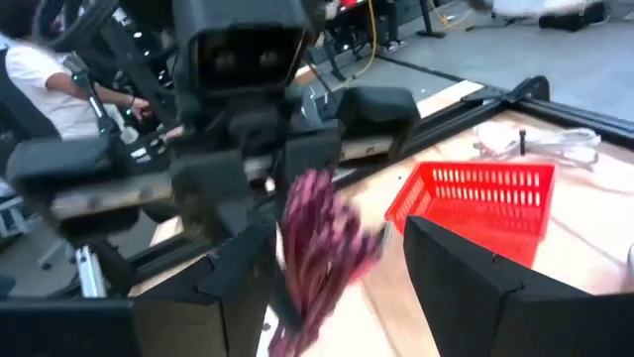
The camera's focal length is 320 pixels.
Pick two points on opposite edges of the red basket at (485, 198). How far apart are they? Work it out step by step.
Physical span ≈ 15.6 cm
Opposite edges: (407, 180), (548, 217)
Span in pixels = √((548 - 407)² + (217 - 180)²) = 146 px
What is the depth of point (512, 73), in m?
2.457
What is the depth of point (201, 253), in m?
0.561
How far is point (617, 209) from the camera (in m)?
0.322
